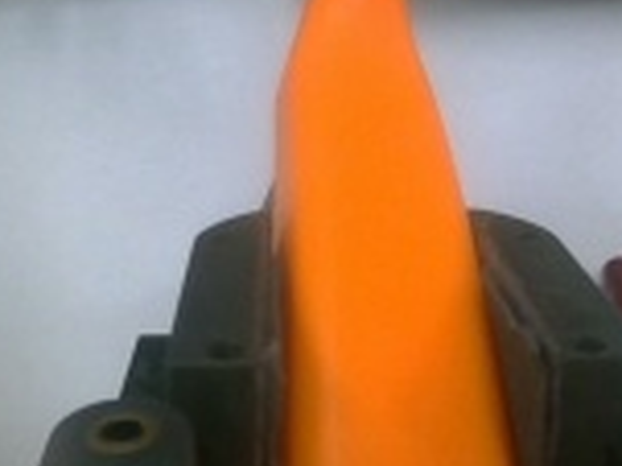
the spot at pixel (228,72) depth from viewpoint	249 millimetres
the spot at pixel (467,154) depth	207 millimetres
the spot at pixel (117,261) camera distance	201 millimetres
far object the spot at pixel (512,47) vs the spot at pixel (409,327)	the spot at pixel (512,47)
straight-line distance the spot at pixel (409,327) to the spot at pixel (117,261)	127 millimetres
